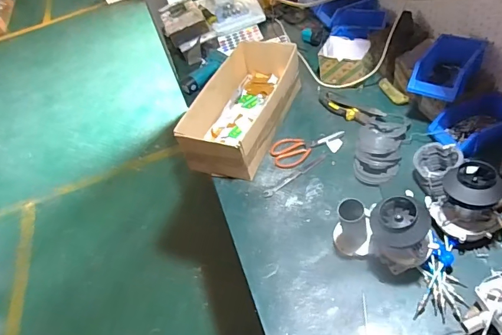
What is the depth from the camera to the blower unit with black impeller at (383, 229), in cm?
83.5
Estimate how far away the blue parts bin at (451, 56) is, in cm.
99.1
